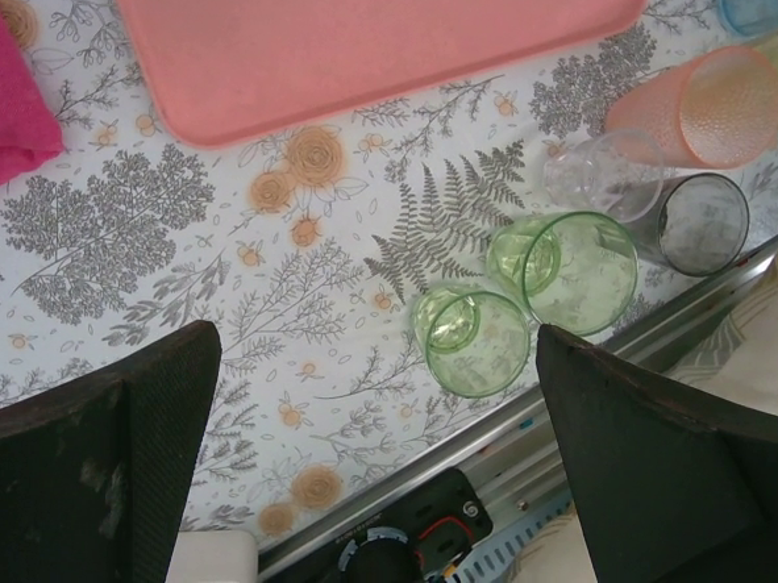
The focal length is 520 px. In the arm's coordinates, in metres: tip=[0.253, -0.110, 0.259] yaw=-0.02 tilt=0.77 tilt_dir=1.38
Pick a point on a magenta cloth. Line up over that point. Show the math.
Magenta cloth: pixel (5, 129)
Going straight down, the gripper lands at: (326, 255)
Gap right in the image ≈ -0.202 m
Gap up in the image ≈ 0.086 m
Image right, in the arm's axes = (cos(yaw), sin(yaw)) = (cos(-0.02), sin(-0.02)) = (1.000, -0.020)
Image up, in the arm's axes = (-sin(yaw), cos(yaw)) = (0.020, 1.000)
Move = gap right × image right + gap up × image up = -0.202 × (1.000, -0.020) + 0.086 × (0.020, 1.000) = (-0.200, 0.090) m
Target = tip + move = (0.253, -0.110) + (-0.200, 0.090) = (0.053, -0.020) m
Length of the move = √((-0.200)² + 0.090²) = 0.219 m
Lined up before moving (within 0.02 m)? 0.219 ≥ 0.02, so no
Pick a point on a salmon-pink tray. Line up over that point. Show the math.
Salmon-pink tray: pixel (258, 42)
Going straight down, the gripper lands at: (326, 255)
Gap right in the image ≈ -0.046 m
Gap up in the image ≈ 0.153 m
Image right, in the arm's axes = (cos(yaw), sin(yaw)) = (cos(-0.02), sin(-0.02)) = (1.000, -0.020)
Image up, in the arm's axes = (-sin(yaw), cos(yaw)) = (0.020, 1.000)
Move = gap right × image right + gap up × image up = -0.046 × (1.000, -0.020) + 0.153 × (0.020, 1.000) = (-0.043, 0.154) m
Target = tip + move = (0.253, -0.110) + (-0.043, 0.154) = (0.210, 0.044) m
Length of the move = √((-0.043)² + 0.154²) = 0.160 m
Lined up before moving (within 0.02 m)? 0.160 ≥ 0.02, so no
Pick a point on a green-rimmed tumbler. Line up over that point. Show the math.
Green-rimmed tumbler: pixel (471, 332)
Going straight down, the gripper lands at: (326, 255)
Gap right in the image ≈ 0.118 m
Gap up in the image ≈ -0.066 m
Image right, in the arm's axes = (cos(yaw), sin(yaw)) = (cos(-0.02), sin(-0.02)) = (1.000, -0.020)
Image up, in the arm's axes = (-sin(yaw), cos(yaw)) = (0.020, 1.000)
Move = gap right × image right + gap up × image up = 0.118 × (1.000, -0.020) + (-0.066) × (0.020, 1.000) = (0.117, -0.068) m
Target = tip + move = (0.253, -0.110) + (0.117, -0.068) = (0.370, -0.178) m
Length of the move = √(0.117² + (-0.068)²) = 0.135 m
Lined up before moving (within 0.02 m)? 0.135 ≥ 0.02, so no
